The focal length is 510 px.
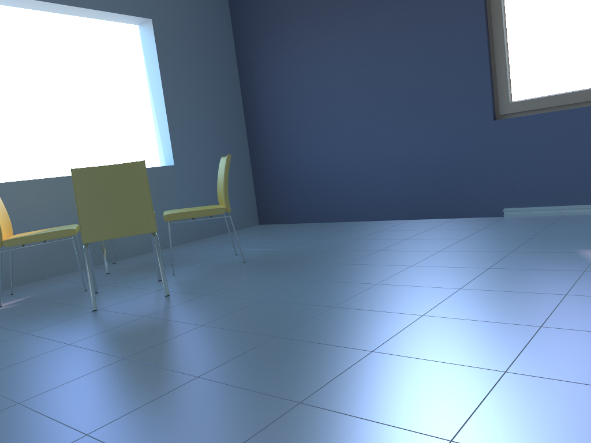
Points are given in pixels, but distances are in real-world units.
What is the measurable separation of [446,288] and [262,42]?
3608 mm

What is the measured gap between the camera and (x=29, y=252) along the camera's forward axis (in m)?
3.58

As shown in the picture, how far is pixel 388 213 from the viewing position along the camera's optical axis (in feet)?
14.5

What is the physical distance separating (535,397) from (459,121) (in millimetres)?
3058

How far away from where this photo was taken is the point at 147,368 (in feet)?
5.37

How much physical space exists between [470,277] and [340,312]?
2.15ft

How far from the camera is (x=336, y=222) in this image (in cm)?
476

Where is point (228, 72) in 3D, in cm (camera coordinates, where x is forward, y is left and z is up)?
(511, 67, 149)

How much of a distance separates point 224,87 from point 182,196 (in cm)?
123

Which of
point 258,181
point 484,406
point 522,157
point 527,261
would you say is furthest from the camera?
point 258,181

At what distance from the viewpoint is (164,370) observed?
160 centimetres

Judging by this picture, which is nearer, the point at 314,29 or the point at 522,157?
the point at 522,157

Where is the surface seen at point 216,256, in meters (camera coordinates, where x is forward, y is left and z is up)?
(3.67, 0.57, -0.25)

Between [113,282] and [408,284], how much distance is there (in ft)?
6.16

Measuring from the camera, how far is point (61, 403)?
1.45 metres

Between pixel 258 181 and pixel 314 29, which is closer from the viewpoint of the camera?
pixel 314 29

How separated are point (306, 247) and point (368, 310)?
5.37 feet

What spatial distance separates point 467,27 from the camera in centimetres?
374

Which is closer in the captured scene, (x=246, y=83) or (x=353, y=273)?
(x=353, y=273)

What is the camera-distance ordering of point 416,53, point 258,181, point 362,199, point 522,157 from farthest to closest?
point 258,181, point 362,199, point 416,53, point 522,157

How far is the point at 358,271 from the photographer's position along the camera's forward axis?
2630mm

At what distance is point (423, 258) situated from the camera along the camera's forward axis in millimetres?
2745

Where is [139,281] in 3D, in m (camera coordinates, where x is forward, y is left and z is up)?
(3.11, 0.94, -0.37)
